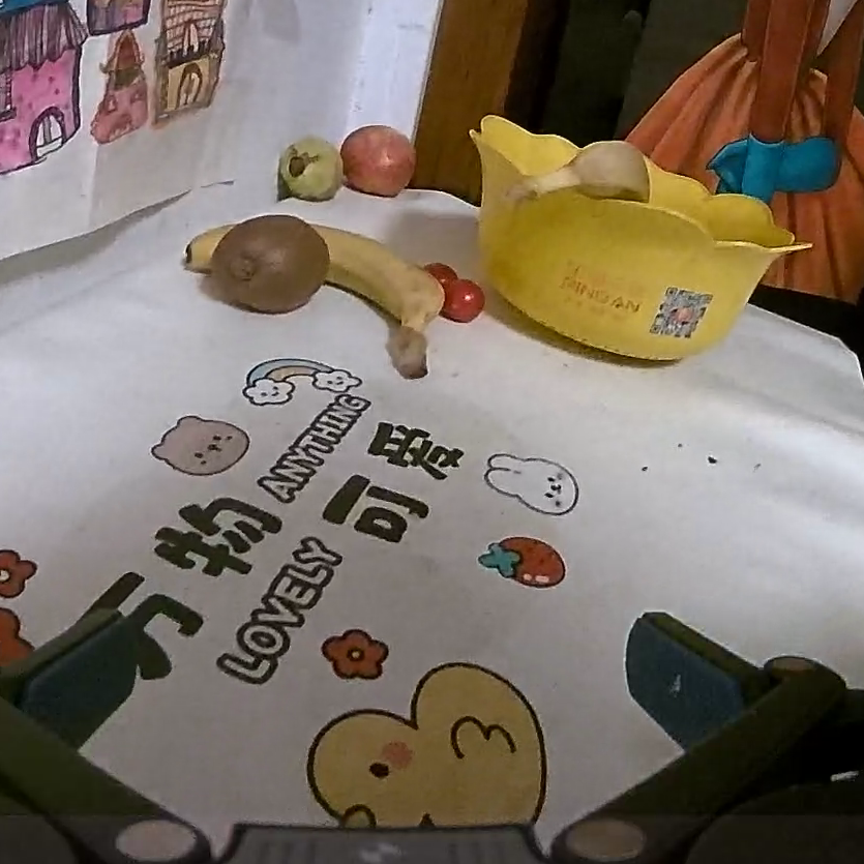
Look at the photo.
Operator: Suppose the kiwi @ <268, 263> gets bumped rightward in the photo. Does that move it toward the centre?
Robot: yes
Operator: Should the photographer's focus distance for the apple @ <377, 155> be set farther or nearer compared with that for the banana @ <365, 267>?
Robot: farther
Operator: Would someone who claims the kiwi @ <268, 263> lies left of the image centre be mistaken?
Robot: no
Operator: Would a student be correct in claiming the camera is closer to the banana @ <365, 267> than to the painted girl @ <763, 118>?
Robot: yes
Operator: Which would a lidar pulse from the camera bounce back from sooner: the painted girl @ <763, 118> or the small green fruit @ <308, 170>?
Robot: the small green fruit
